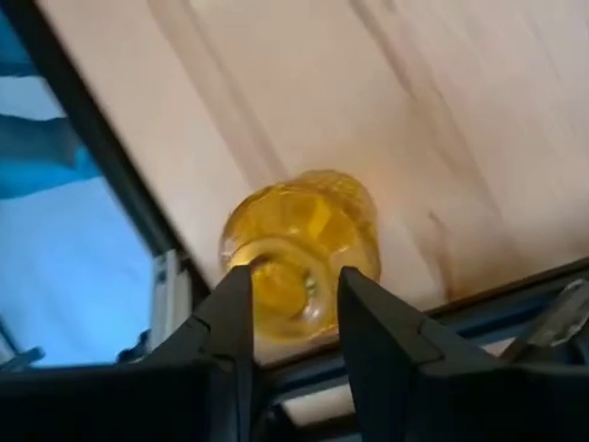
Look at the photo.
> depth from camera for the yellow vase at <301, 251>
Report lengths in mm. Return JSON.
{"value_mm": 109}
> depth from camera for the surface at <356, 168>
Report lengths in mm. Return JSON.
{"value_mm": 241}
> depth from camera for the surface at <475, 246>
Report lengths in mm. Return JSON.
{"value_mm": 238}
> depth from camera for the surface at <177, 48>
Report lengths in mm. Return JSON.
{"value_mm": 246}
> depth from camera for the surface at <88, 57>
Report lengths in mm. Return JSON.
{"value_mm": 264}
